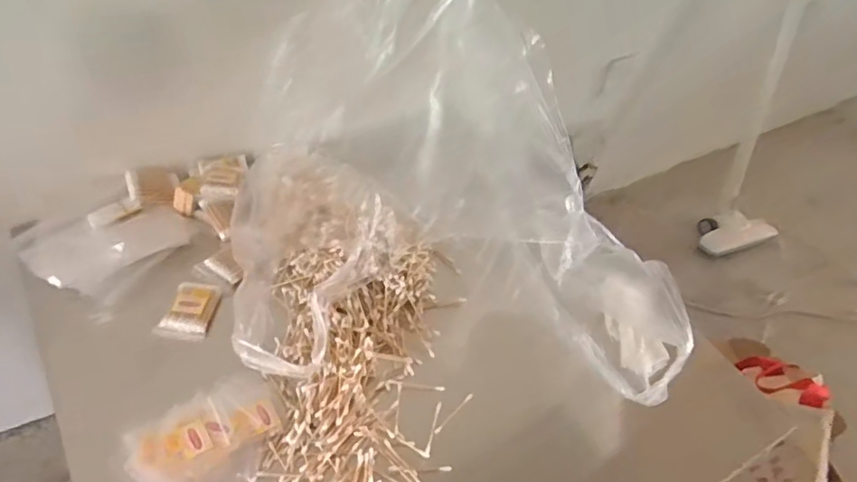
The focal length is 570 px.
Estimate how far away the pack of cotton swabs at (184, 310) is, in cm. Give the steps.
Endpoints: (201, 283), (177, 337)
True span ≈ 7.8 cm
Apparent span = √((201 − 177)² + (337 − 283)²) = 59 px
Depth = focal length × true span ÷ apparent span = 570 × 7.8 ÷ 59 = 75.4 cm
